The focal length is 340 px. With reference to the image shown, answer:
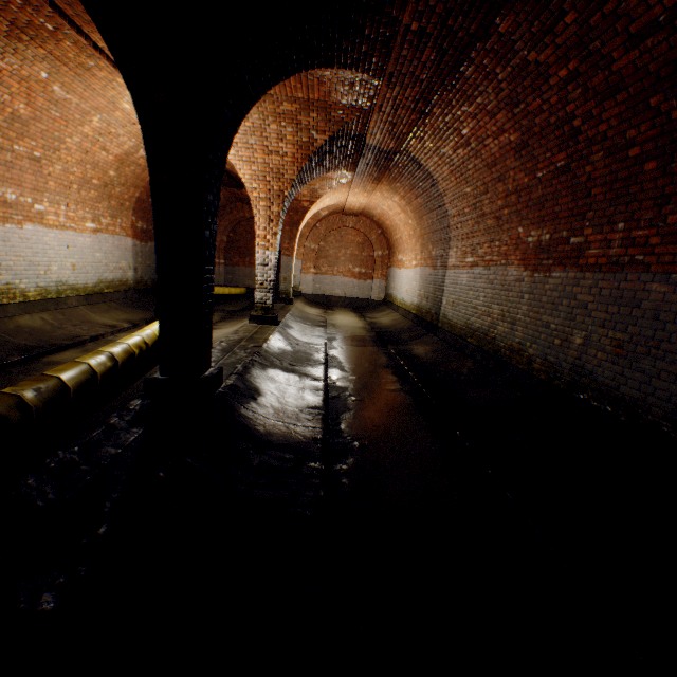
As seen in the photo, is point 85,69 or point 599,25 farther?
point 85,69

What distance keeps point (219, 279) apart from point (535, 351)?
53.4 feet

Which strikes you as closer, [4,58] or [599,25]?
[599,25]

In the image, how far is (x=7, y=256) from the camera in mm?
6684

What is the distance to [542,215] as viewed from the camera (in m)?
5.18

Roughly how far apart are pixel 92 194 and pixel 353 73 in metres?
7.58

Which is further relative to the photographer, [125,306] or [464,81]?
[125,306]

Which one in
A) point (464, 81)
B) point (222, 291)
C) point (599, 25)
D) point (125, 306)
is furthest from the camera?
point (222, 291)

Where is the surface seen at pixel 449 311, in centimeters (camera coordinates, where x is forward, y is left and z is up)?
(889, -290, 71)

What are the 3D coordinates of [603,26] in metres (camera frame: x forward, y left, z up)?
(3.15, -2.47, 2.90)

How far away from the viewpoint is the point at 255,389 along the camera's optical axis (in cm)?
454

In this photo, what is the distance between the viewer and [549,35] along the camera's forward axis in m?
3.55

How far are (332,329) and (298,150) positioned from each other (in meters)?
5.77

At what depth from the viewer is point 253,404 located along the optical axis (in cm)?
414

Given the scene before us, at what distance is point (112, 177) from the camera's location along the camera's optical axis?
9055 mm

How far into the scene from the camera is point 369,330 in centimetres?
1201

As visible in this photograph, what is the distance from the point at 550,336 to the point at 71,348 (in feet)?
27.8

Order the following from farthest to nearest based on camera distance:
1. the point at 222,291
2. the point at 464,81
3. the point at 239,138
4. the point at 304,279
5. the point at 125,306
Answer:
the point at 304,279 → the point at 222,291 → the point at 125,306 → the point at 239,138 → the point at 464,81

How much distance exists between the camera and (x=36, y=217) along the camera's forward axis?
7227 millimetres

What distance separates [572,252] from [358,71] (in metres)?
3.87

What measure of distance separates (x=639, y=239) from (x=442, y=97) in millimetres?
3621

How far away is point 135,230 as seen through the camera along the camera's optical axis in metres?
11.0

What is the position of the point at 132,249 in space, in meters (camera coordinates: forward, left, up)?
(10.95, 6.65, 2.89)
